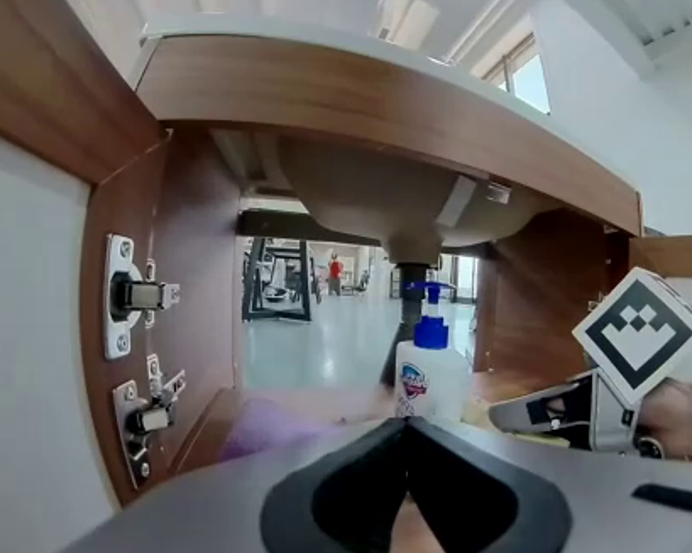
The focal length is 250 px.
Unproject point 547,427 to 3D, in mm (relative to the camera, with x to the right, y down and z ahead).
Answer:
(148, 116, 137)

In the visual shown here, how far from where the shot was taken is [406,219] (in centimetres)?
28.7

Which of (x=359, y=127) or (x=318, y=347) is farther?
(x=318, y=347)

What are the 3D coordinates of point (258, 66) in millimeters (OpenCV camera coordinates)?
(-60, -130, 136)

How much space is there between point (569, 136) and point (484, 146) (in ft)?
0.443

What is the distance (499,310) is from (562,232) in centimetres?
22.8

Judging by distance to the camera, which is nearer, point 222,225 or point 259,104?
point 259,104

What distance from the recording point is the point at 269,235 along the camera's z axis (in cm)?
48.3

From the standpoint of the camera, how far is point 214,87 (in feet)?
0.432

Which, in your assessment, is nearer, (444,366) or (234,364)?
(444,366)

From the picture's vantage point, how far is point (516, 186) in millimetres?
173

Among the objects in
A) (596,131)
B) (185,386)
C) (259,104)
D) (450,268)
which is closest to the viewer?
(259,104)

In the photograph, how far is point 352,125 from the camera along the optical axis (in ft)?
0.476

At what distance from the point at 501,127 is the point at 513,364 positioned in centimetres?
48.2

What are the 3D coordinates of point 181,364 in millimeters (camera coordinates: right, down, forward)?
(-162, 82, 228)

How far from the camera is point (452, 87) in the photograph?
15.9 cm

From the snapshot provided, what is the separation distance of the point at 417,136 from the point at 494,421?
0.807 ft

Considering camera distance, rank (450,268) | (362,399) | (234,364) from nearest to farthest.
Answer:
(362,399), (234,364), (450,268)

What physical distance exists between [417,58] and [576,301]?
41.9 centimetres

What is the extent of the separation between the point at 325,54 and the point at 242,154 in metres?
0.220

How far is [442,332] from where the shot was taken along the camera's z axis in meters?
0.194

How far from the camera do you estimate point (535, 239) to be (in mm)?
419

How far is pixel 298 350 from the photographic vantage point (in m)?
1.186
